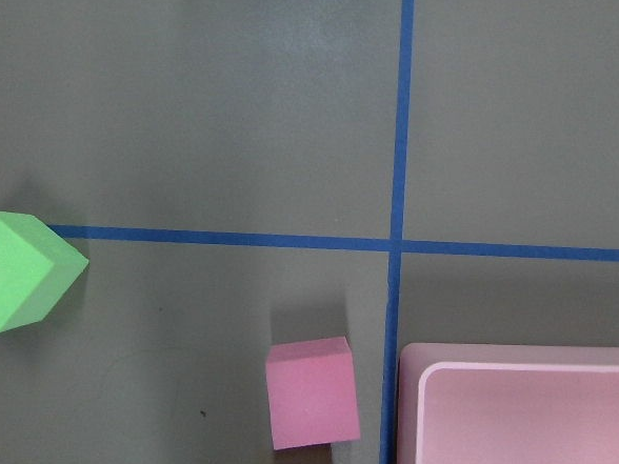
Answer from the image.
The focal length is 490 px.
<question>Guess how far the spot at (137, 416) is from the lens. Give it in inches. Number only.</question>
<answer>15.3</answer>
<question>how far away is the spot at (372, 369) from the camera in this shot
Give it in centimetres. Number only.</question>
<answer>39.1</answer>
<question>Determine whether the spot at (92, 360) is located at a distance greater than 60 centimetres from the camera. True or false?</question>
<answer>false</answer>
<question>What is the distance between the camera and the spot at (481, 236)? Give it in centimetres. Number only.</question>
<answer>39.3</answer>
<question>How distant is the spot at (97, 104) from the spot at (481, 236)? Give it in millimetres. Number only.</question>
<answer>329</answer>
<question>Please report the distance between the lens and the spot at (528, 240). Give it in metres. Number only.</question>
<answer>0.393</answer>
